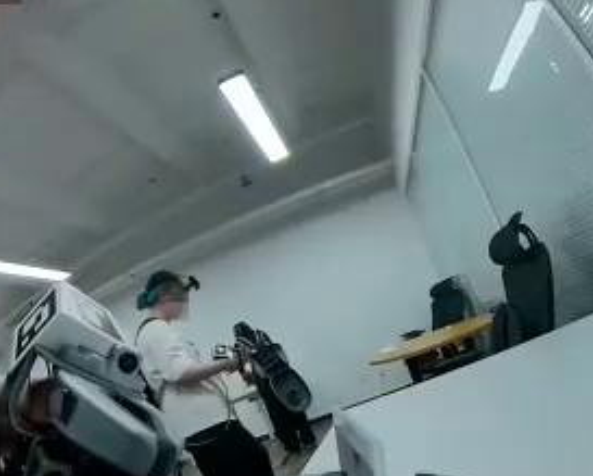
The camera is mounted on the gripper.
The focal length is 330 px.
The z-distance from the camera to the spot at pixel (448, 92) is 1.87 meters.
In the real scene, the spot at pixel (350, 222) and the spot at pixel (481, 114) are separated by 2.91 meters, point to point.
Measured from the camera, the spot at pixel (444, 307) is 3.26 meters away.
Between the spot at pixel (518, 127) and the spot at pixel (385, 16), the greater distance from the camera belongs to the spot at pixel (385, 16).
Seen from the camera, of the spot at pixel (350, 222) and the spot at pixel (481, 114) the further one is the spot at pixel (350, 222).
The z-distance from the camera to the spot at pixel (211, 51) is 3.13 meters.
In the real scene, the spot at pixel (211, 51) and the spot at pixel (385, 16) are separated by 1.63 meters, point to point.
